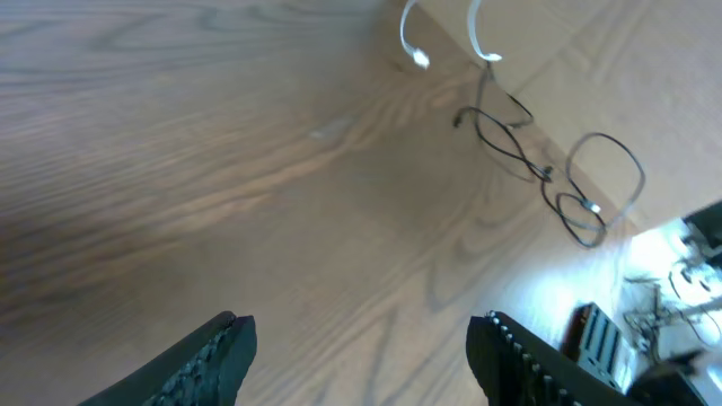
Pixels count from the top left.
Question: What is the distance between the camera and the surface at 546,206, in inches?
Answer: 25.8 in

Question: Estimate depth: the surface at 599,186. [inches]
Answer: 31.3 in

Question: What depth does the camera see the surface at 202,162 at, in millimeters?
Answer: 381 mm

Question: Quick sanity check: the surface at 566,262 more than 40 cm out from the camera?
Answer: Yes

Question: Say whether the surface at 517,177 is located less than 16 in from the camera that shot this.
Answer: No

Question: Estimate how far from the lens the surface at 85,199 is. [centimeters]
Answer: 31.0 cm

